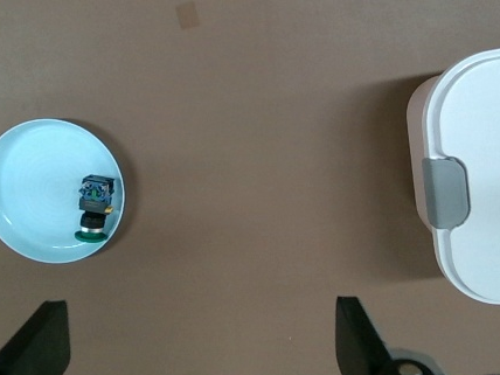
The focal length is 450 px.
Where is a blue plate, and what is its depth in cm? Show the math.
Location: (36, 165)
Edge pixels: (51, 119), (51, 262)
Size in pixels = 262 - 119 = 143 px
Actual size ≈ 18.3 cm
Depth = focal length × actual size / size in pixels = 450 × 18.3 / 143 = 57.6 cm
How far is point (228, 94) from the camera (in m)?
0.56
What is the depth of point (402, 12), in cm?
53.4
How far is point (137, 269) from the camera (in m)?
0.59
